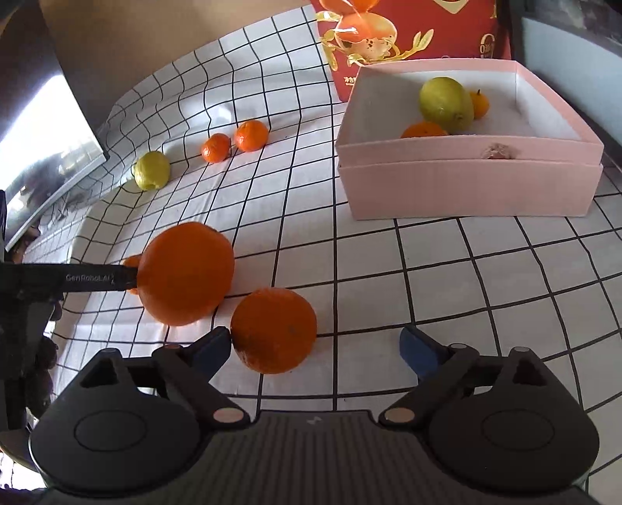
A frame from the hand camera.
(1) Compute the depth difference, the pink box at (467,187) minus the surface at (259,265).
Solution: -58 mm.
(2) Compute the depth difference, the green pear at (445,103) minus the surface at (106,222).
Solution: -152 mm.
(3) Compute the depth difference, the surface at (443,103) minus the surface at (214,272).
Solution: 32 mm.
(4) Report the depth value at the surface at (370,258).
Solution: 199 mm.
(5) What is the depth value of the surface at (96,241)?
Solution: 351 mm.
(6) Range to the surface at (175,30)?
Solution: 322 mm.
